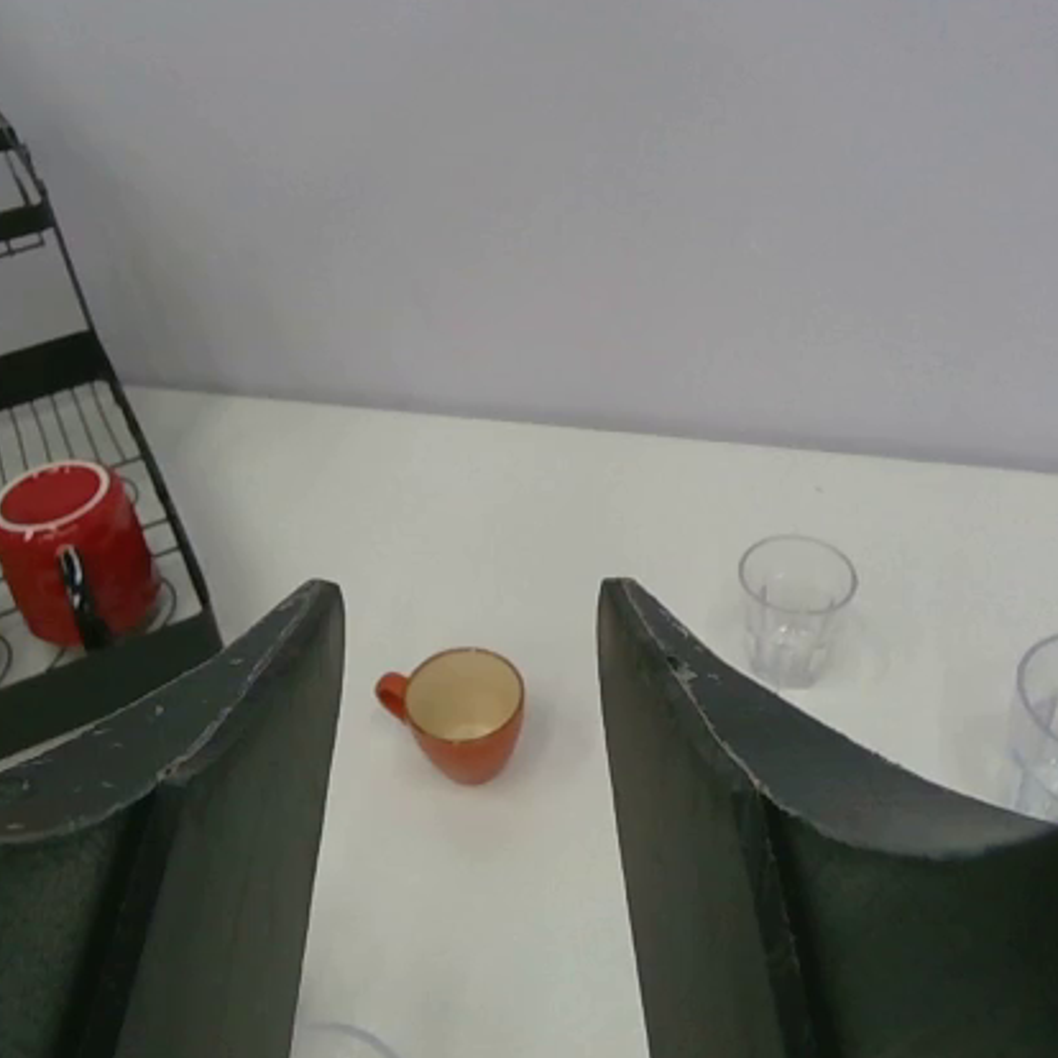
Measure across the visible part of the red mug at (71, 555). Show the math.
Physical span ≈ 8.2 cm
Opposite edges: (5, 582), (138, 529)
Apparent span = √((138 - 5)² + (582 - 529)²) = 143 px
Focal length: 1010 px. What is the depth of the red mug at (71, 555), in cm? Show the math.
Distance = focal length · physical span / apparent span = 1010 · 8.2 / 143 = 57.9 cm
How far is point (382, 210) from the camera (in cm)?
74.8
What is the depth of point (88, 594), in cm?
58.1
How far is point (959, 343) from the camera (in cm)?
68.5
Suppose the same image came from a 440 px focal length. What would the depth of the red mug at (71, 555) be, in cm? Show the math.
Distance = focal length · physical span / apparent span = 440 · 8.2 / 143 = 25.2 cm
